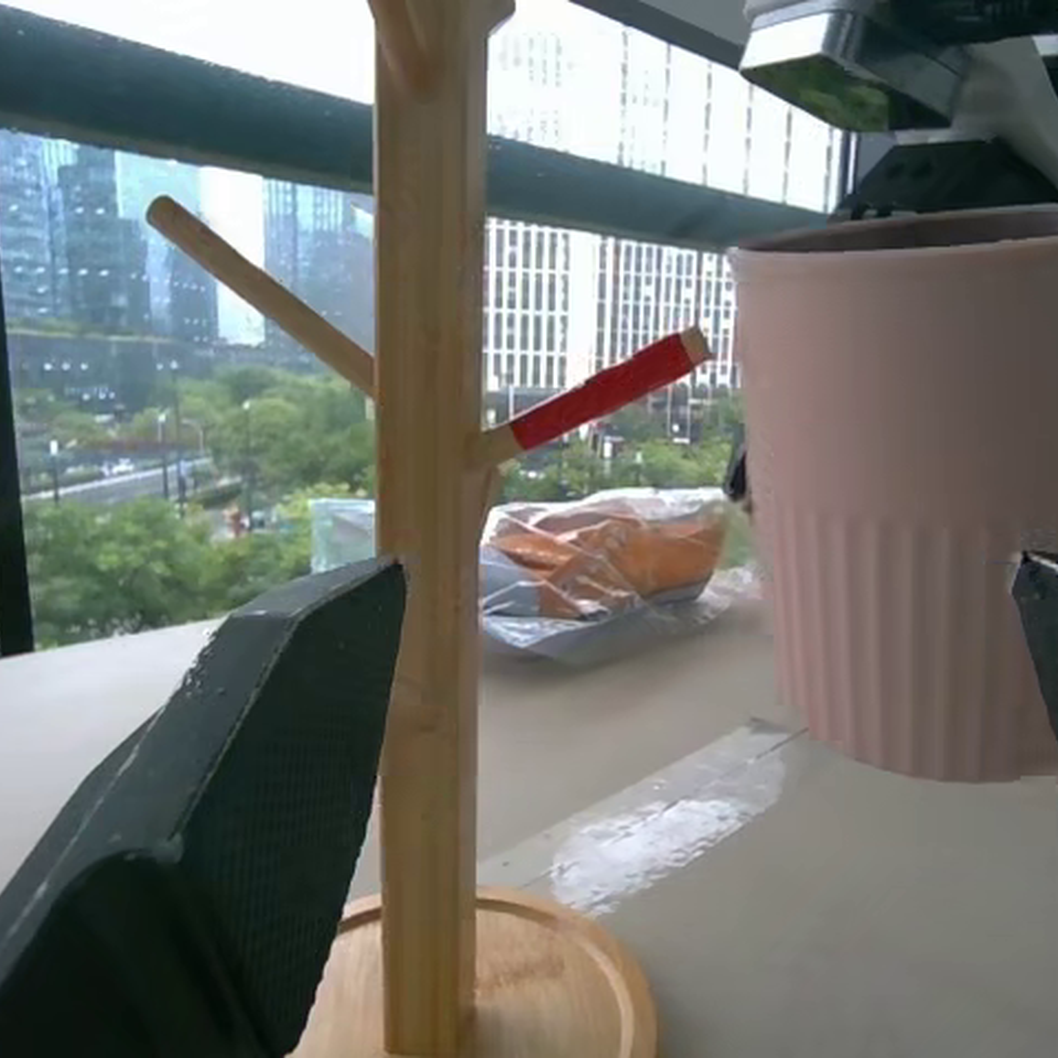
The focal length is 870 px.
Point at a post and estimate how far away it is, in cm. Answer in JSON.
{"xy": [428, 137], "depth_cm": 17.1}
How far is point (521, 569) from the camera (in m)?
0.567
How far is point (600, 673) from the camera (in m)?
0.592
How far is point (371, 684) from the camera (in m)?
0.087
